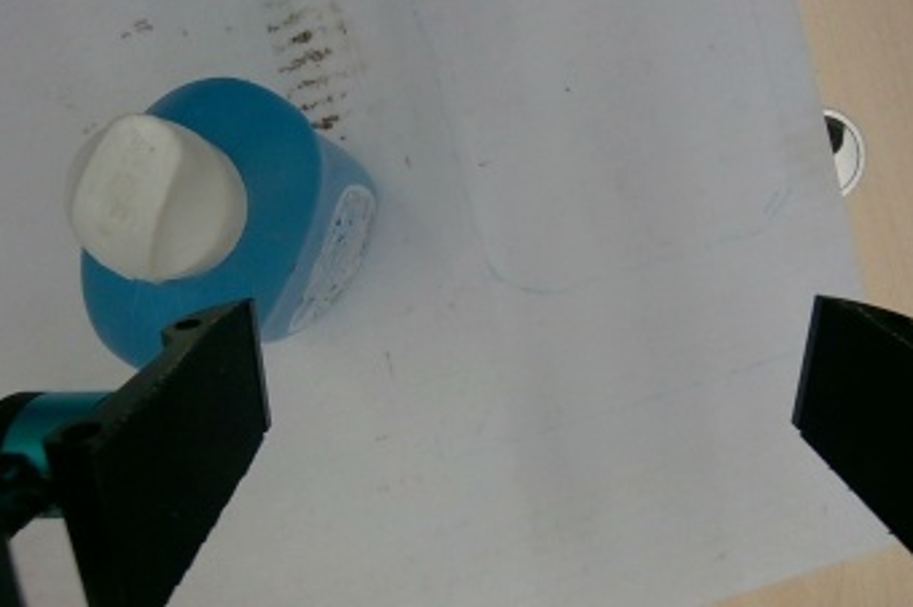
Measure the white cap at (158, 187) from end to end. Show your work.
Physical span ≈ 3.2 cm
Edges: (158, 119), (158, 280)
Span in pixels = 280 - 119 = 161 px
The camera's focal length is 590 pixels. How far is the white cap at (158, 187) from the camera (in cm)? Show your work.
Distance from the camera = focal length * physical span / span in pixels = 590 * 3.2 / 161 = 11.7 cm
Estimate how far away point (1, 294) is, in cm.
29.8
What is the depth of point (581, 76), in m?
0.312
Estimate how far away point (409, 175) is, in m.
0.309
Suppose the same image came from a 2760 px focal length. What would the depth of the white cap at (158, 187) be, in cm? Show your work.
Distance from the camera = focal length * physical span / span in pixels = 2760 * 3.2 / 161 = 54.9 cm
